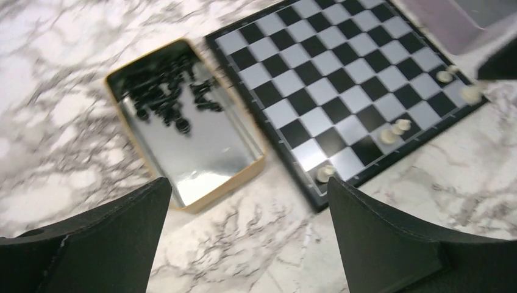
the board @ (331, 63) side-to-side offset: right by 4.1 in
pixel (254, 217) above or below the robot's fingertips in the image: below
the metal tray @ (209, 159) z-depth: 12.9 in
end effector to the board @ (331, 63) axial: 9.4 in
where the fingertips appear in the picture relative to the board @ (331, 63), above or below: below
